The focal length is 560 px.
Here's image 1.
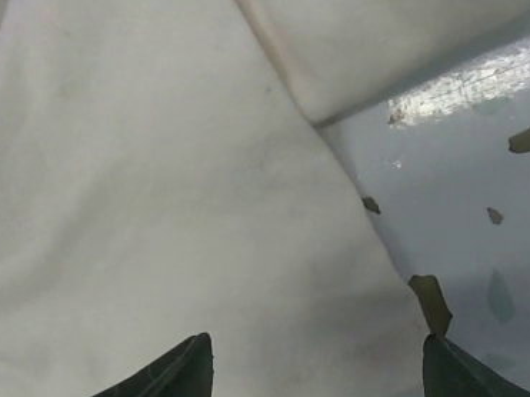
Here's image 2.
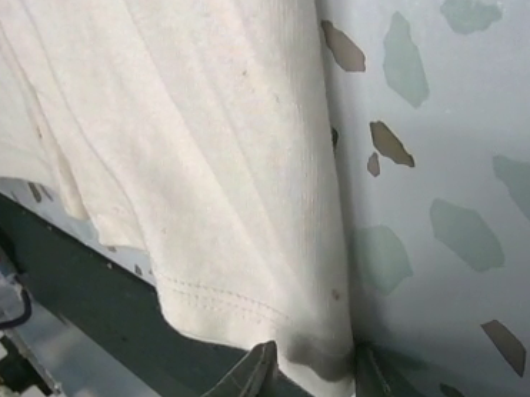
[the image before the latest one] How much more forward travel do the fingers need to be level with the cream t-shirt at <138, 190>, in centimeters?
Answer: The axial distance from the jaws to the cream t-shirt at <138, 190> is 6.2 centimetres.
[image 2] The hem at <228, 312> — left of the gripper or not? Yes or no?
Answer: yes
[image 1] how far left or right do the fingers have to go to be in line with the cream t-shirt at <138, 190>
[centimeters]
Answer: The lateral offset of the cream t-shirt at <138, 190> from the gripper fingertips is 6.0 centimetres left.
